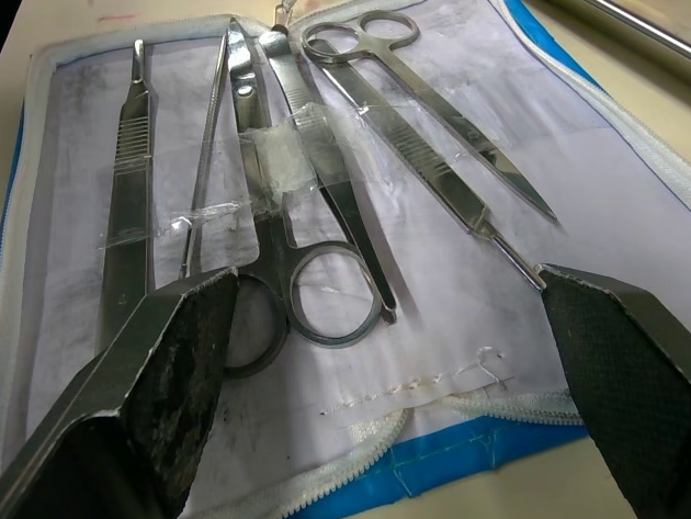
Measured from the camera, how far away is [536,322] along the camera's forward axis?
0.291ft

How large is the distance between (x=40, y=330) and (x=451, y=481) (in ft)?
0.295

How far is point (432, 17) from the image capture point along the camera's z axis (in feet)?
0.497

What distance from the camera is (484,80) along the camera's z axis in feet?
0.432

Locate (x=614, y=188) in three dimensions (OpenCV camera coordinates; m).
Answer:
(0.065, -0.017, 0.103)

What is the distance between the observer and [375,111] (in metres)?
0.128

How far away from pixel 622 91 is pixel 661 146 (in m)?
0.026

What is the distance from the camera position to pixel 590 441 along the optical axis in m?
0.079

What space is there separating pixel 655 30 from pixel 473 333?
127mm

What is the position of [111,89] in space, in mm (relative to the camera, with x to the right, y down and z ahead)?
(-76, -55, 137)

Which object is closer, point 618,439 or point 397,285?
point 618,439

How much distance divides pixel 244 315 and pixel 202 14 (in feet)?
0.453

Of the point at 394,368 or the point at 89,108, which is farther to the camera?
the point at 89,108

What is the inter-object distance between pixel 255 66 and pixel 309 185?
57mm

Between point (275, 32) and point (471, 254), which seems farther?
point (275, 32)

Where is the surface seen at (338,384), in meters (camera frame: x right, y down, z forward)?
(-0.001, 0.025, 0.085)

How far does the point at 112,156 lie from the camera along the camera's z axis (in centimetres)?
11.9

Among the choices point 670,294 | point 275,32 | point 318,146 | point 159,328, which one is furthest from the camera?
point 275,32

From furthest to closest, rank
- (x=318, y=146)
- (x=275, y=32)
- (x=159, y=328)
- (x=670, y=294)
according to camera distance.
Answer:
1. (x=275, y=32)
2. (x=318, y=146)
3. (x=670, y=294)
4. (x=159, y=328)

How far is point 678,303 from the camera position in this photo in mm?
87

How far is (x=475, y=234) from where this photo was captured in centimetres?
10.1

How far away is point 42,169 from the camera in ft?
0.394
